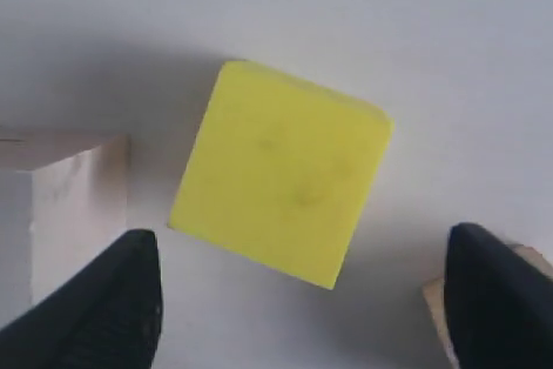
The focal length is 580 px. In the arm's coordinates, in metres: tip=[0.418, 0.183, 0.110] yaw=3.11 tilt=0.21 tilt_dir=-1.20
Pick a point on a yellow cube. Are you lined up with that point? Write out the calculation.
Yellow cube: pixel (287, 155)
Where the gripper would land: (315, 176)
Error right in the picture: about -0.010 m
Error up in the picture: about 0.007 m
Picture right, in the arm's axes = (cos(yaw), sin(yaw)) = (cos(3.11), sin(3.11)) = (-1.000, 0.032)
Picture up, in the arm's axes = (-sin(yaw), cos(yaw)) = (-0.032, -1.000)
Move = error right * picture right + error up * picture up = -0.010 * (-1.000, 0.032) + 0.007 * (-0.032, -1.000) = (0.010, -0.007) m
Goal = tip + move = (0.418, 0.183) + (0.010, -0.007) = (0.428, 0.176) m
Length of the move = sqrt(0.010^2 + (-0.007)^2) = 0.012 m
Lined up (within 0.02 m)? 0.012 < 0.02, so yes
